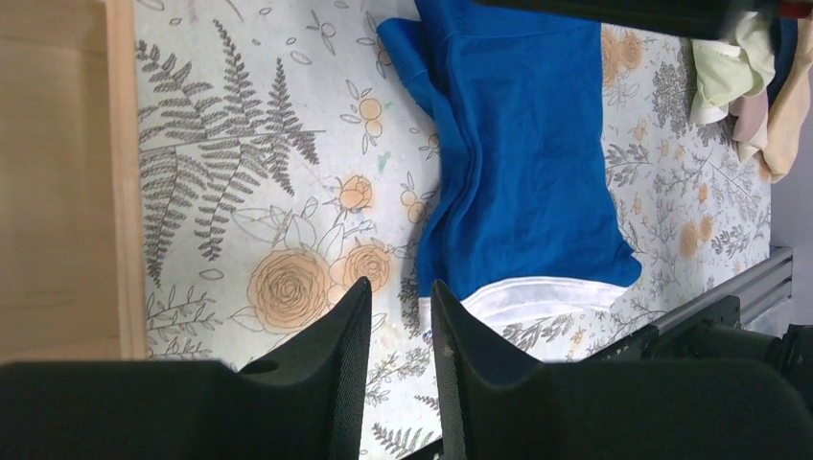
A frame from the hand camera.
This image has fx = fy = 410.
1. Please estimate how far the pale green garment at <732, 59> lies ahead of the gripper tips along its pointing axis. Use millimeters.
278 millimeters
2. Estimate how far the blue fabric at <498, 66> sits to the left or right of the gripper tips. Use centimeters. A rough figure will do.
right by 5 centimeters
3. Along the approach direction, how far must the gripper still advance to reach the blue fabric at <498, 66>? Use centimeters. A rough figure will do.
15 centimeters
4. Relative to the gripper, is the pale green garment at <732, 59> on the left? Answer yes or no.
no
